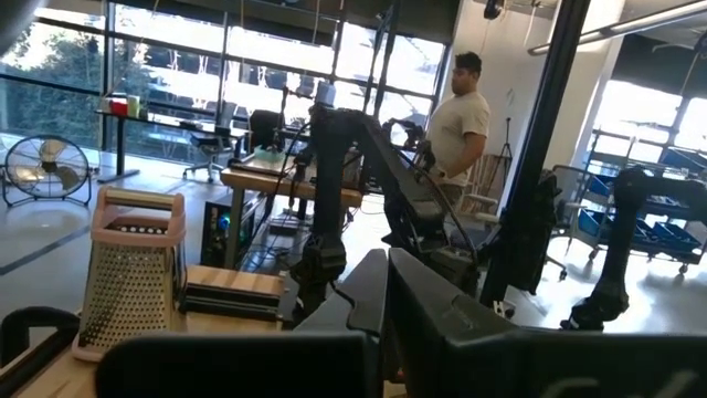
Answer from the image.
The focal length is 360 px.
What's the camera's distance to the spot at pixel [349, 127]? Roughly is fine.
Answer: About 0.61 meters
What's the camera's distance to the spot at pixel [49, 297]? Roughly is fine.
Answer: About 1.96 meters
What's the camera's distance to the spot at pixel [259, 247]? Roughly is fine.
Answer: About 2.65 meters
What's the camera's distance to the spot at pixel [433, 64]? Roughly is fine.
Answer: About 4.28 meters
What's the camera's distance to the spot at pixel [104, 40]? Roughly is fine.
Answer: About 3.86 meters
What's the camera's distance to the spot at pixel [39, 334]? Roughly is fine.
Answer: About 0.54 meters
